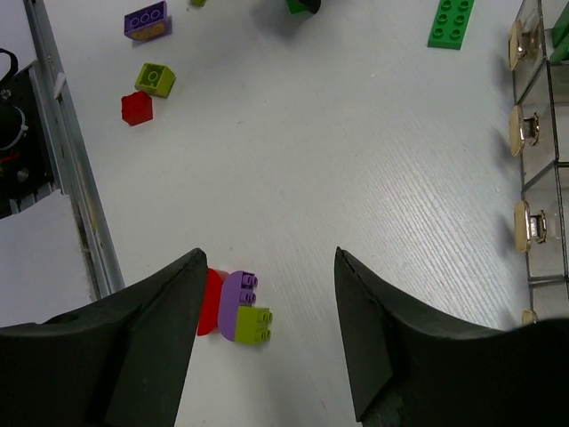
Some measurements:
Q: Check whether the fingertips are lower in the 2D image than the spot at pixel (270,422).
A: No
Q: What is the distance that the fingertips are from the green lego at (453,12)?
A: Approximately 34.2 cm
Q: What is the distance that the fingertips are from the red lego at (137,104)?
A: Approximately 36.7 cm
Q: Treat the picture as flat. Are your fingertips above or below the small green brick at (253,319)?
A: Above
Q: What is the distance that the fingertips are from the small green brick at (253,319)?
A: Approximately 17.8 cm
